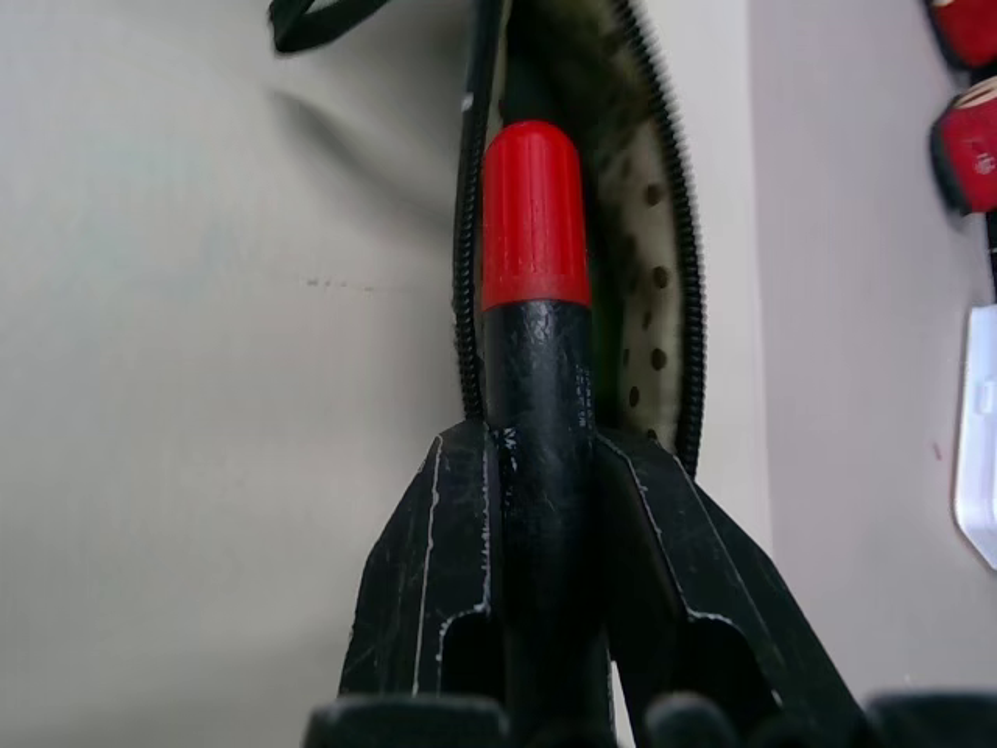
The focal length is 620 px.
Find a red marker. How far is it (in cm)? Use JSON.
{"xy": [533, 251], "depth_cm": 9.9}
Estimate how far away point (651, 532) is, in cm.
6.6
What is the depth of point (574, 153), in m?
0.110
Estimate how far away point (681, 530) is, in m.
0.067
